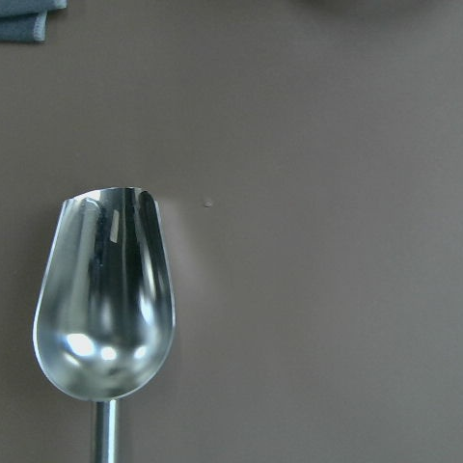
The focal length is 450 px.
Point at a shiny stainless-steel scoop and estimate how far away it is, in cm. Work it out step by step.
Location: (104, 313)
Endpoints: (36, 307), (172, 337)
Apparent span = sqrt((172 - 36)^2 + (337 - 307)^2) = 139 px
True span: about 10.0 cm
Distance = focal length * true span / apparent span = 450 * 10.0 / 139 = 32.4 cm
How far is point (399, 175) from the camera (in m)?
0.324
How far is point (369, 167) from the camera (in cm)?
32.6
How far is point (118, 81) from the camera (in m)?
0.340
